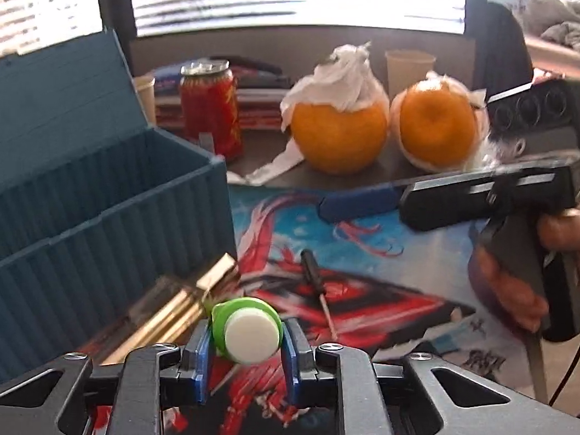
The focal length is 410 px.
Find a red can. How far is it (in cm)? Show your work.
Pixel: (209, 109)
Opposite edges: (183, 114), (237, 108)
Size in the image = sqrt((237 - 183)**2 + (114 - 108)**2) = 54 px
True size ~ 6.2 cm
Distance from the camera = focal length * true size / size in the image = 410 * 6.2 / 54 = 47.1 cm
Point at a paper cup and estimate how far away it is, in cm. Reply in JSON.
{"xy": [409, 67], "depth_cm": 50.5}
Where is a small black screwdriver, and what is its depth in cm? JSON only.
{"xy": [319, 284], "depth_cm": 29.4}
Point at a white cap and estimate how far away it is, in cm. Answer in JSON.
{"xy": [247, 333], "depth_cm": 12.9}
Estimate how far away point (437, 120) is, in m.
0.379
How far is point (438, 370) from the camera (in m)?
0.086
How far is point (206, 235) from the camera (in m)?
0.292
